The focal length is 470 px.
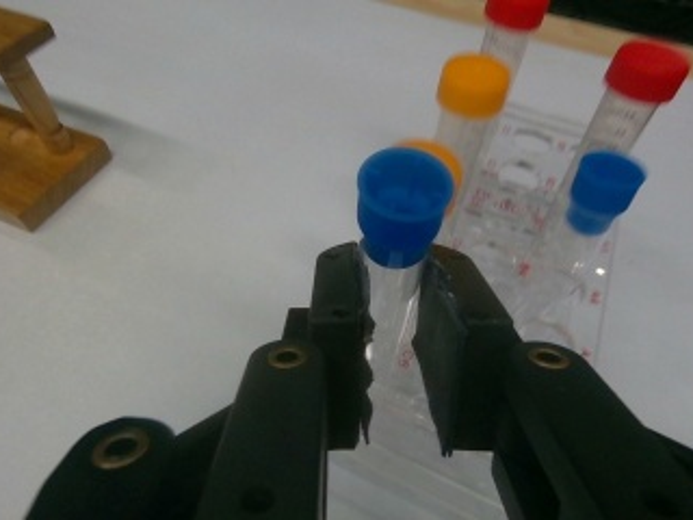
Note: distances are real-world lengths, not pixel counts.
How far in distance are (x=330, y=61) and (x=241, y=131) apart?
10.3 cm

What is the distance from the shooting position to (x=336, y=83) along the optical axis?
1.129ft

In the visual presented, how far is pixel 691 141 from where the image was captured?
31.6 cm

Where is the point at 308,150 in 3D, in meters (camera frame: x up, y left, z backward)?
(0.070, 0.024, -0.299)

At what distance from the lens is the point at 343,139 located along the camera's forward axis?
307 mm

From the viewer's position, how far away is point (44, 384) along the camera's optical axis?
0.665ft

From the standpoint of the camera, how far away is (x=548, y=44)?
0.42m

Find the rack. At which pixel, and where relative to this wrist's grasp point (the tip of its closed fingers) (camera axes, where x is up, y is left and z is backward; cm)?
(535, 204), offset (2.8, -6.5, -6.9)

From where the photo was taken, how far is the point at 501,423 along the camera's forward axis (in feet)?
0.25

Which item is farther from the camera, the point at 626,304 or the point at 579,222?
the point at 626,304

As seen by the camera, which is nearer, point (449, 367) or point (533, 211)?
point (449, 367)

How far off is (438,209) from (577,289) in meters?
0.10

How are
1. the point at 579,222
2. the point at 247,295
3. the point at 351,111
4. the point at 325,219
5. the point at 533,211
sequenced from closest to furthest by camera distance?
the point at 579,222, the point at 533,211, the point at 247,295, the point at 325,219, the point at 351,111

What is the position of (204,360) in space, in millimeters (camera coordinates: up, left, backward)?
(-45, 64, -212)

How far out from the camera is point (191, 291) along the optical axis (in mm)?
234

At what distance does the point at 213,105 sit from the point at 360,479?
0.848 feet

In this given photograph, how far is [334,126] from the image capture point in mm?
315

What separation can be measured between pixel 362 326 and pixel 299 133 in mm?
251
